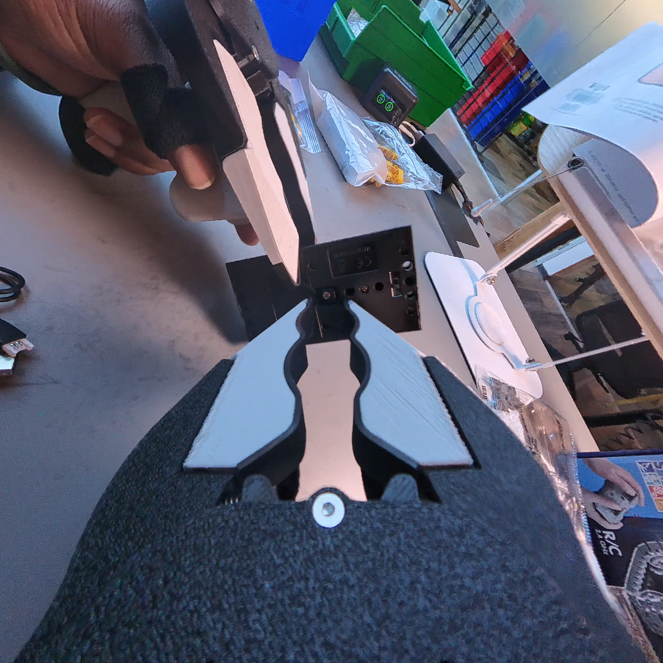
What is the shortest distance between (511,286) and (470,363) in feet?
0.942

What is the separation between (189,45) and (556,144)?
0.353 m

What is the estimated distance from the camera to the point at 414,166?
39.6cm

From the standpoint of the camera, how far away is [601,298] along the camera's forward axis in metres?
3.562

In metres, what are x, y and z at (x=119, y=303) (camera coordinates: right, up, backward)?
(-0.120, 0.016, -0.157)

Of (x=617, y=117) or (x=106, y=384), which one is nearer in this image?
(x=106, y=384)

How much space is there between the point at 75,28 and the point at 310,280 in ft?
0.455

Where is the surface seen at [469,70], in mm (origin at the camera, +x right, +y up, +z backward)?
(2057, 3886, -4138)

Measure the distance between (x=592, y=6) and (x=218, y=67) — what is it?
16.646ft

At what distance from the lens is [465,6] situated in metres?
4.042

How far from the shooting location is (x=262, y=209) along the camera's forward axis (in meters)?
0.128

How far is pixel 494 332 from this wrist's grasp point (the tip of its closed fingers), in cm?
31.2

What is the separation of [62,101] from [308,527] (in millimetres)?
246

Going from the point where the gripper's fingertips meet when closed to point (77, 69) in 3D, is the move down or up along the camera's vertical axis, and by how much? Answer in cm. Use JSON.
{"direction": "up", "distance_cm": 10.8}

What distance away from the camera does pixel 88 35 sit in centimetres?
11.3

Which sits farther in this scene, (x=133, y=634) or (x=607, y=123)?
(x=607, y=123)

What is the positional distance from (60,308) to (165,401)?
6.9 centimetres

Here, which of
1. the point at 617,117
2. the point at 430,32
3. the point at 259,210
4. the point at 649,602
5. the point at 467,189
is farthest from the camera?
the point at 467,189

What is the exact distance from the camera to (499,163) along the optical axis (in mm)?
4431

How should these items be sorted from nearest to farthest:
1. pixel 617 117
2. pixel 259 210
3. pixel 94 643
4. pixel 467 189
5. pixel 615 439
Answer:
1. pixel 94 643
2. pixel 259 210
3. pixel 617 117
4. pixel 615 439
5. pixel 467 189

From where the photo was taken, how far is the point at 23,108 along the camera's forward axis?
0.170 meters

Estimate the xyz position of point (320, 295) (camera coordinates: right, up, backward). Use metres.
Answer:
(-0.006, 0.020, -0.156)

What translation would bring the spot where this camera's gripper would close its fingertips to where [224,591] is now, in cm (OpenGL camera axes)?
(-1.6, -5.4, 11.0)

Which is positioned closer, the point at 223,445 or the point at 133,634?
the point at 133,634

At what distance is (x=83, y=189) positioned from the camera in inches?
6.72

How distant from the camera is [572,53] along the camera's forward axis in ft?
9.958

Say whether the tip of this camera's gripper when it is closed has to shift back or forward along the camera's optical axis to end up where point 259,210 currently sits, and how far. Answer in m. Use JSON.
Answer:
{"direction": "back", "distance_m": 0.023}
